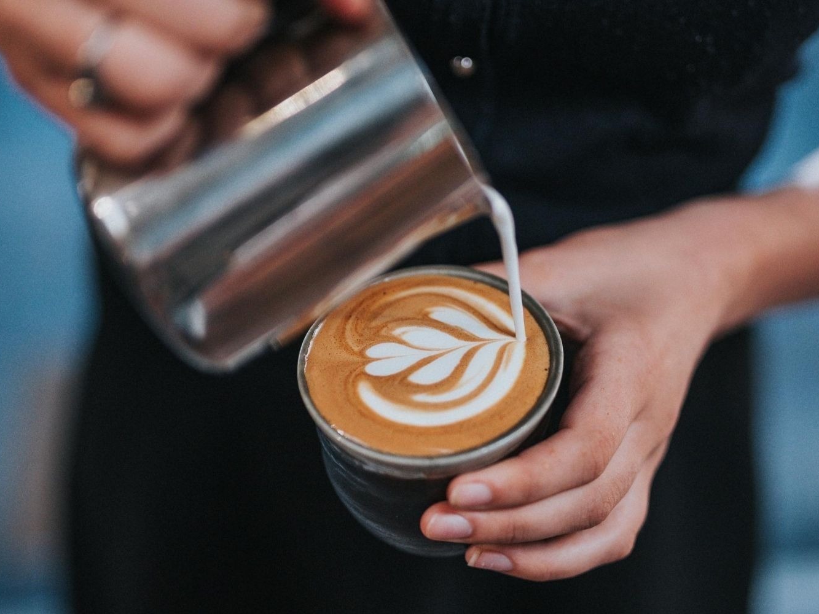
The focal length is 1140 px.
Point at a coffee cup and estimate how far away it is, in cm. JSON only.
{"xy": [424, 392], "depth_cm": 36.7}
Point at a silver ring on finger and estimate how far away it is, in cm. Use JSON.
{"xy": [90, 66], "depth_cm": 26.1}
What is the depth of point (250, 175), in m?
0.286
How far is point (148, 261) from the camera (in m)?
0.282
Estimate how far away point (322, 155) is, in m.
0.291
